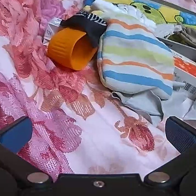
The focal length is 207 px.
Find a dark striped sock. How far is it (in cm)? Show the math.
Position in the image: (90, 23)
Opposite edges: (71, 16), (101, 35)
Span in the image = √((101 - 71)² + (35 - 16)²) = 36 px
Physical span ≈ 4.9 cm
Depth = focal length · physical span / span in the image = 207 · 4.9 / 36 = 28.2 cm
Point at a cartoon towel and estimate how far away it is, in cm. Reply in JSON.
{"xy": [151, 8], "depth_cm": 59.6}
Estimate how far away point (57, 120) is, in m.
0.20
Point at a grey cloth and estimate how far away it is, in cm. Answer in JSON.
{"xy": [141, 102], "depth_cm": 25.8}
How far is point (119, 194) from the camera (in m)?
0.05
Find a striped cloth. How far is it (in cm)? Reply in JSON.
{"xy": [134, 59], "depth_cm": 27.6}
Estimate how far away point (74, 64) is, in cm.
27.2
